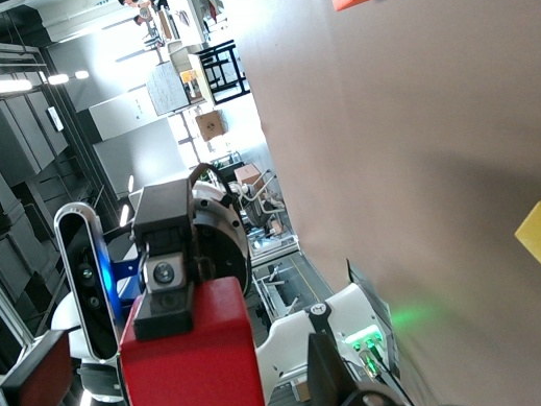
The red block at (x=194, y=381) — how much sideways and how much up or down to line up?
right: 0.1cm; down: 1.7cm

